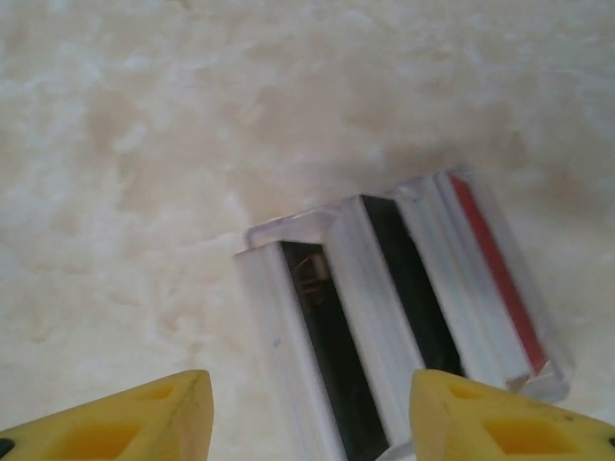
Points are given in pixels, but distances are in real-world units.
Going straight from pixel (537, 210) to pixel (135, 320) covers 23 cm.
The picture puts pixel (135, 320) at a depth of 26 cm.
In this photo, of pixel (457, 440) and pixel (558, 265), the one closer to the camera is pixel (457, 440).
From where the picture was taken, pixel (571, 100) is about 24 cm away.
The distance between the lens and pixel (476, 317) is 17 cm.
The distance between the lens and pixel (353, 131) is 26 cm.
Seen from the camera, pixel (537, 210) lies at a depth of 23 cm.
